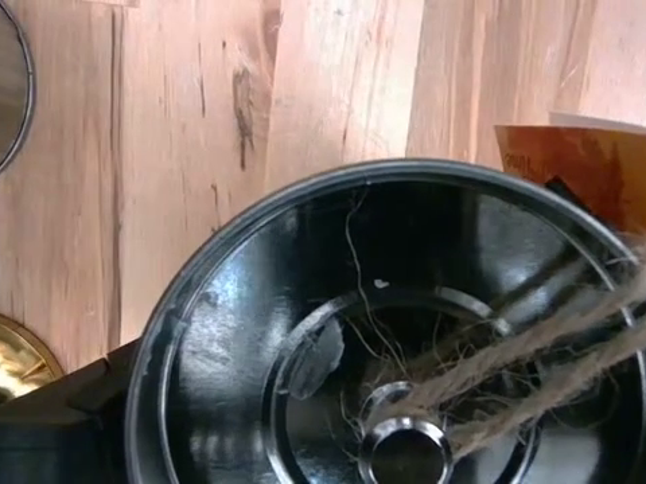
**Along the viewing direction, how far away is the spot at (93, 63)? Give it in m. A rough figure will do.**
0.14 metres.

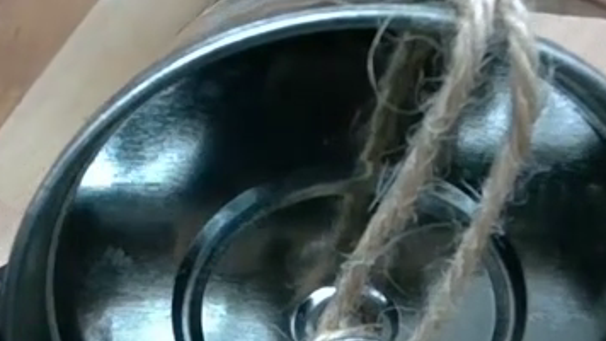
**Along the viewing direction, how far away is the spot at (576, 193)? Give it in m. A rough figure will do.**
0.07 metres.

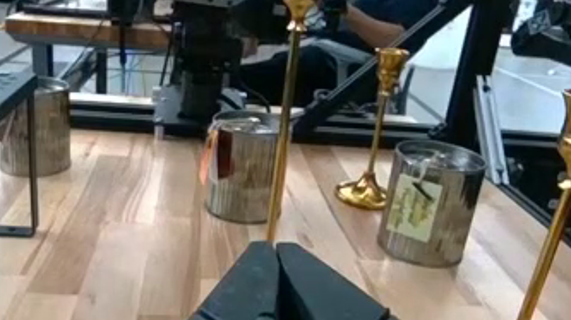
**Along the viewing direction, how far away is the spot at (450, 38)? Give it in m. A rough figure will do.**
0.87 metres.

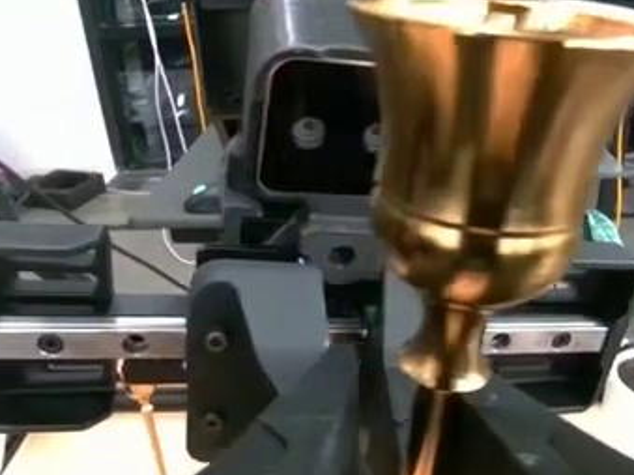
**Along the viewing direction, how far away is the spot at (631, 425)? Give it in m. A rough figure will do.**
0.57 metres.

